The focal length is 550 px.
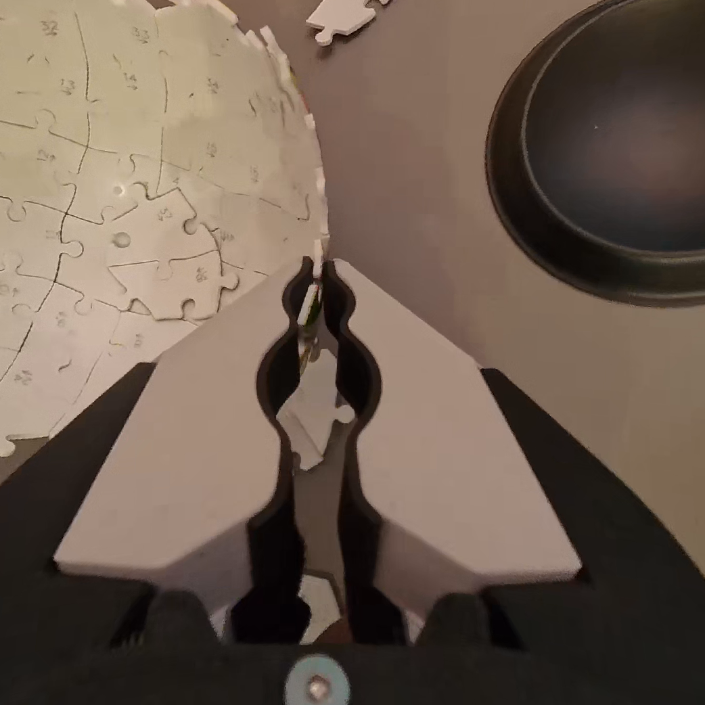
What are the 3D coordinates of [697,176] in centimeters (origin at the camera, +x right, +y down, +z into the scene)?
(8.3, -4.4, 13.7)

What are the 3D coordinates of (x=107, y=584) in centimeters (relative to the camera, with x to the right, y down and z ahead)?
(-2.8, 2.6, 6.2)

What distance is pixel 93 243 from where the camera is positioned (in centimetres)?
16.3

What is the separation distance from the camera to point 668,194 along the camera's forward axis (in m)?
0.138

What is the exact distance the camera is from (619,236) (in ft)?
0.464

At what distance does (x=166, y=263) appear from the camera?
170 mm

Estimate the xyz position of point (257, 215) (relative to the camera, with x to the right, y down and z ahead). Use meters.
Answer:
(-0.029, -0.041, 0.155)

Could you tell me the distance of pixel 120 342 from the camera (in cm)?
16.8

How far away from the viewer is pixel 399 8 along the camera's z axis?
0.177m

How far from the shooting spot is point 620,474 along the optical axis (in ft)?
0.488

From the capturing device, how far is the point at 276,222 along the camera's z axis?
15.2cm

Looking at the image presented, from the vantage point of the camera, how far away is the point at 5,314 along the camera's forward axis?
0.495 feet
